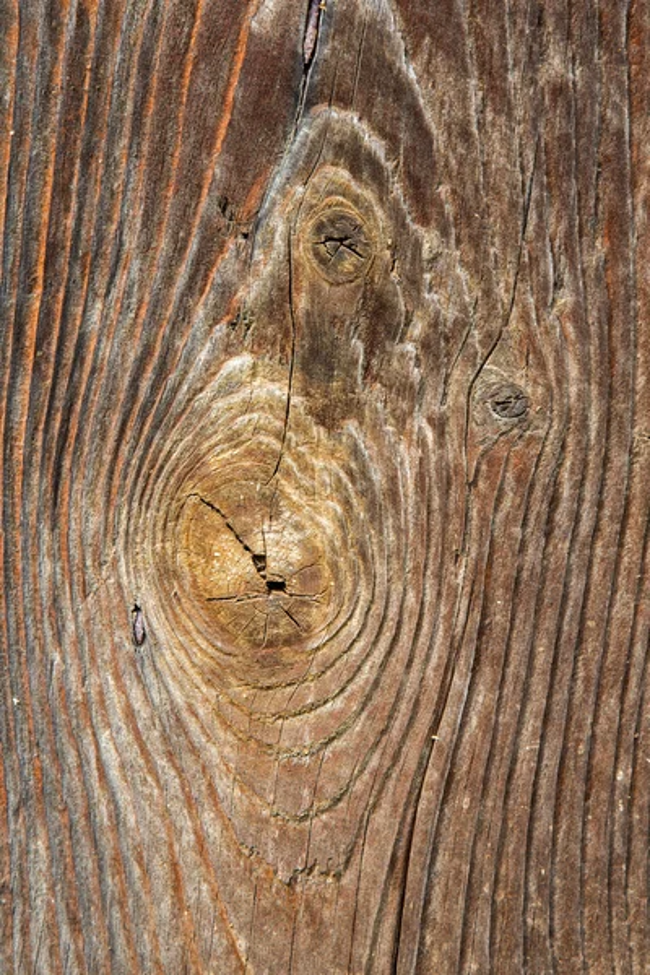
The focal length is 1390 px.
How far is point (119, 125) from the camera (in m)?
0.299
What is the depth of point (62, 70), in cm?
29.6
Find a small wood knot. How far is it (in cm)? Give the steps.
Pixel: (340, 244)
Edges: (332, 205), (346, 281)
Size in the image = sqrt((346 - 332)^2 + (281 - 205)^2) = 77 px
Physical size: about 1.7 cm
Depth = focal length * physical size / size in the image = 1390 * 1.7 / 77 = 30.7 cm
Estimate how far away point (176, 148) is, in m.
0.301
